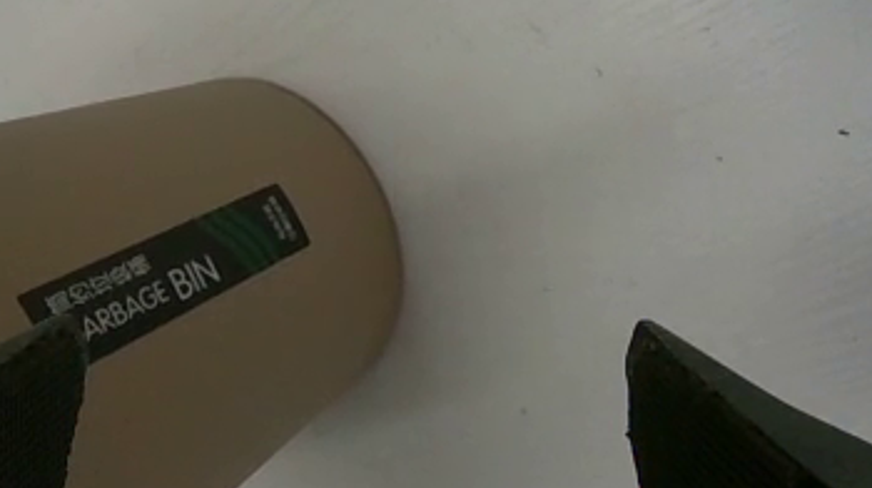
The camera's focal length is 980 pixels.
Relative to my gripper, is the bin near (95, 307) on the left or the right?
Easy: left.
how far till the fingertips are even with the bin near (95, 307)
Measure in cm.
8.5 centimetres ahead.
